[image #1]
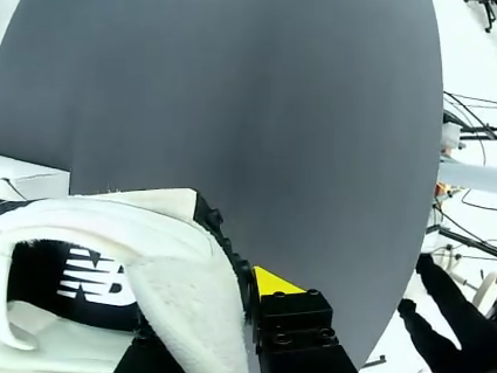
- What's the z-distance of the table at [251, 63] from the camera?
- 339 millimetres
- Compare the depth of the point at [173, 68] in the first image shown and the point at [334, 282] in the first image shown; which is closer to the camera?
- the point at [173, 68] in the first image shown
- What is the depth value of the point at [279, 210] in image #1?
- 373 millimetres
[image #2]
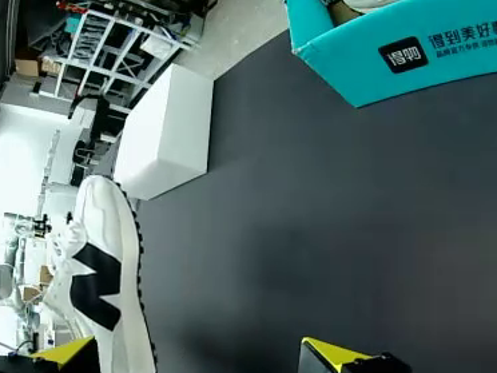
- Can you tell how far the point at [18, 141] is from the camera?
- 3439 millimetres
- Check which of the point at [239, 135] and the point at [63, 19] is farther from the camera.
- the point at [63, 19]
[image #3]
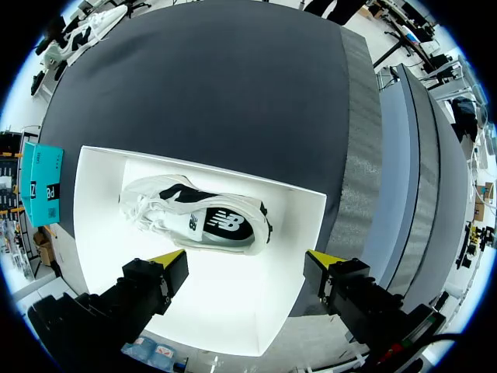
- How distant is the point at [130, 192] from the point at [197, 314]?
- 317 millimetres
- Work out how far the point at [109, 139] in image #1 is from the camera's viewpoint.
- 328 millimetres
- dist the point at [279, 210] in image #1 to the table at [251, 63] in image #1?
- 228 millimetres
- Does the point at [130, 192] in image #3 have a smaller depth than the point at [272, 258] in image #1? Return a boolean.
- true
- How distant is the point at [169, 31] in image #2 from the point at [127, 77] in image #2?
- 1097 millimetres
